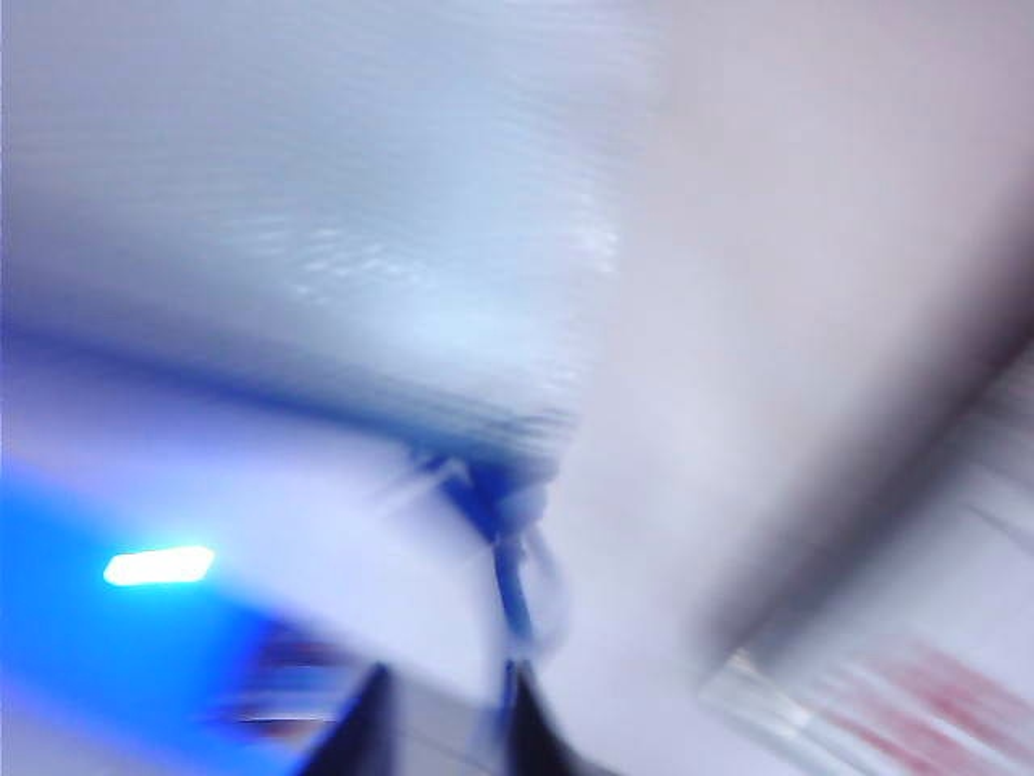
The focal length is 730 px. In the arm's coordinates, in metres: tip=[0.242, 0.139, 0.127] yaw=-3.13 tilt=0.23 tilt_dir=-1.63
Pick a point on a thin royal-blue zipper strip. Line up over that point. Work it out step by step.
Thin royal-blue zipper strip: pixel (241, 390)
Going straight down, the gripper lands at: (491, 410)
Offset right in the picture ≈ -0.064 m
Offset up in the picture ≈ 0.005 m
Picture right, in the arm's axes = (cos(yaw), sin(yaw)) = (cos(-3.13), sin(-3.13)) = (-1.000, -0.012)
Picture up, in the arm's axes = (-sin(yaw), cos(yaw)) = (0.012, -1.000)
Move = offset right * picture right + offset up * picture up = -0.064 * (-1.000, -0.012) + 0.005 * (0.012, -1.000) = (0.064, -0.004) m
New position = tip + move = (0.242, 0.139) + (0.064, -0.004) = (0.306, 0.135) m
Distance to move = sqrt(0.064^2 + (-0.004)^2) = 0.064 m
Lined up before moving (within 0.02 m)? 0.064 >= 0.02, so no
